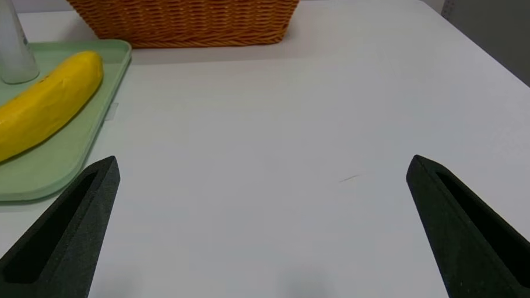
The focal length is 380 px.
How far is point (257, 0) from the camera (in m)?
0.399
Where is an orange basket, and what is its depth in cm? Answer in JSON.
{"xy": [182, 7], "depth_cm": 40.4}
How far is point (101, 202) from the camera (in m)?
0.104
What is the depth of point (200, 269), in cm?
21.9
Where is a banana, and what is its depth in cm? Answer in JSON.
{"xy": [5, 121], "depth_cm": 28.0}
